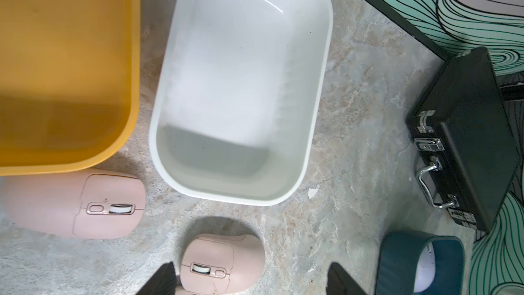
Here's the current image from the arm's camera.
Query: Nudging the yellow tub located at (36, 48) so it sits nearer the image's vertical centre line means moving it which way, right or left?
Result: right
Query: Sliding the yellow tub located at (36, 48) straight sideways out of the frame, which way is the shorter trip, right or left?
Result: left
